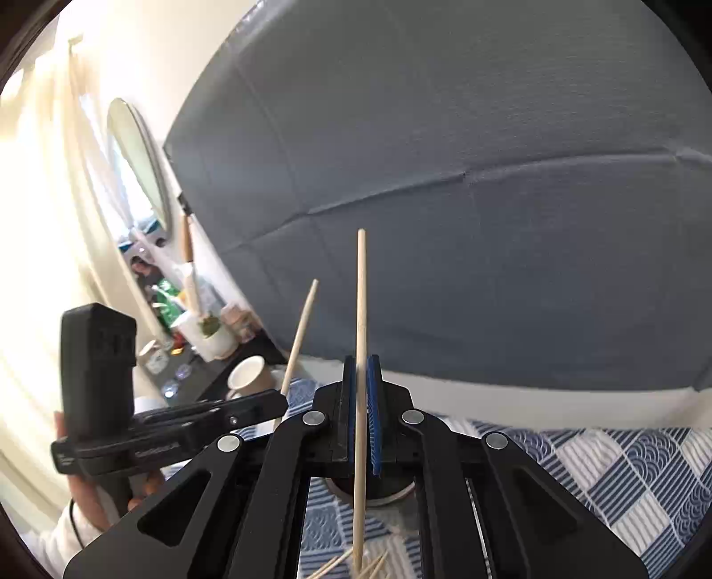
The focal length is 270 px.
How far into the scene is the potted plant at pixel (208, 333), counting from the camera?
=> 64.9 cm
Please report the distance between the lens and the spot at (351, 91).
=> 21.1 cm
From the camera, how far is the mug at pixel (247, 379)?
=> 54.6 cm
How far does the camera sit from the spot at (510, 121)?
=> 15.8 cm
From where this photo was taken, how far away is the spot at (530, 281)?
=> 23.6 cm
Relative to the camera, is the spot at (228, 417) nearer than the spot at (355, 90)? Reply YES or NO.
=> YES
